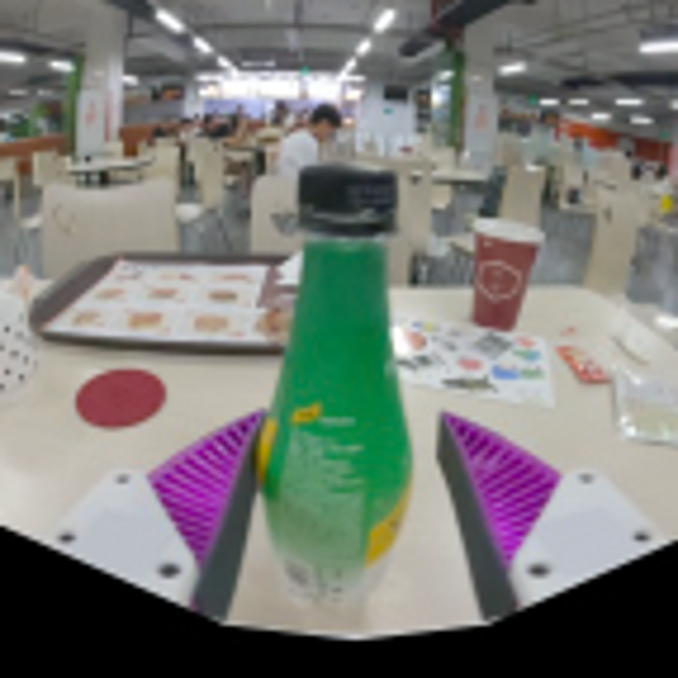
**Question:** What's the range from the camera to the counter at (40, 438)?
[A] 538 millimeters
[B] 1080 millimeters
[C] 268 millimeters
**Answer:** C

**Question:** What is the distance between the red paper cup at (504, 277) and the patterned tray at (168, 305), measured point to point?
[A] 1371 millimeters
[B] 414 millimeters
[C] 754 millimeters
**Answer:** B

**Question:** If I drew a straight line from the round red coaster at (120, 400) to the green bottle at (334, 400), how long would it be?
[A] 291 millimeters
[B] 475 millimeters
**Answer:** A

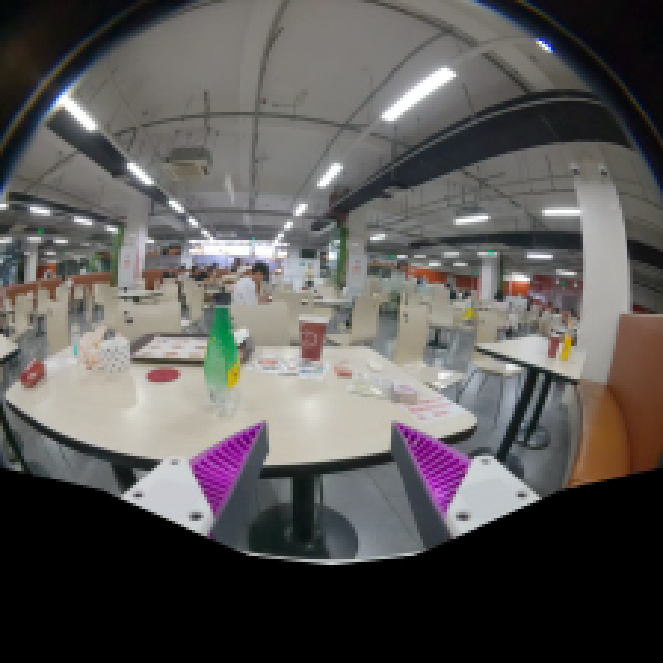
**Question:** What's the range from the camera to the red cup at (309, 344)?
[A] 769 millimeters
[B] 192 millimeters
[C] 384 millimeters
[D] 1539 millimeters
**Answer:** A

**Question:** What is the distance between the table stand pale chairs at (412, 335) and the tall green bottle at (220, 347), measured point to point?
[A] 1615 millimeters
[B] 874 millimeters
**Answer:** A

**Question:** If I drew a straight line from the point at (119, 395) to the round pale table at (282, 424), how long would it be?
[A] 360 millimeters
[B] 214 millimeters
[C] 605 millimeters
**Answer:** A

